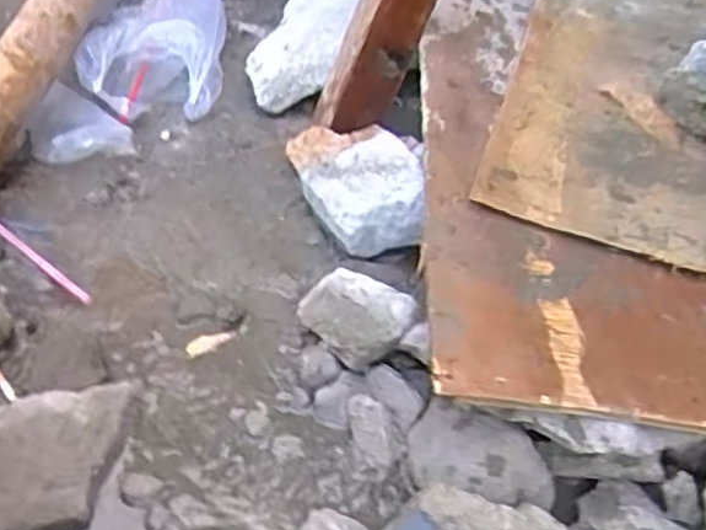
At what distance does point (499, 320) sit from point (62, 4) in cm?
60.9

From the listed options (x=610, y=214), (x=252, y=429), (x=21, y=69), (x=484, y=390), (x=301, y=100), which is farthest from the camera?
(x=301, y=100)

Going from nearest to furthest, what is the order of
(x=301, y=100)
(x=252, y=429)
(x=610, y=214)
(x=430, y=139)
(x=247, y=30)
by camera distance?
(x=252, y=429), (x=610, y=214), (x=430, y=139), (x=301, y=100), (x=247, y=30)

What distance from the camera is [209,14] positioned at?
3.057ft

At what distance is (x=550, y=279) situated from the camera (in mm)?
562

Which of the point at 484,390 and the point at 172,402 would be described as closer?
the point at 484,390

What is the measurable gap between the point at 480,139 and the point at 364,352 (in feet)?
0.788

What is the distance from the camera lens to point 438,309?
52.1 cm

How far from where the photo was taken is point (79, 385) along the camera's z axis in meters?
0.537

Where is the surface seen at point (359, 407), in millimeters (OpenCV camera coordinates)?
(4, 101, 552)

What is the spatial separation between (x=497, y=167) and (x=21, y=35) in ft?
1.698

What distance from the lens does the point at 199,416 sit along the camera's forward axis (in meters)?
0.555

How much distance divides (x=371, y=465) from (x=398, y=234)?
0.742 feet

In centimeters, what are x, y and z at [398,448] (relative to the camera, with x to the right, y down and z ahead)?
(3.1, 12.8, 54.5)

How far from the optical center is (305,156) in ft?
2.604

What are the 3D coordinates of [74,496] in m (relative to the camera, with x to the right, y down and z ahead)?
(-0.173, 0.144, 0.474)

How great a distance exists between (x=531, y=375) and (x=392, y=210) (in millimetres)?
237

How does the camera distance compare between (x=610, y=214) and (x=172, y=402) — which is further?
(x=610, y=214)

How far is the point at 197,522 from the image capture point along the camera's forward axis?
1.606 ft

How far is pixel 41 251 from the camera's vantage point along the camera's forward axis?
0.684 meters

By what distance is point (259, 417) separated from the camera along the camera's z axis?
55.3 centimetres

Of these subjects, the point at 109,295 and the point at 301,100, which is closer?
the point at 109,295

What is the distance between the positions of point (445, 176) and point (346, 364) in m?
0.178
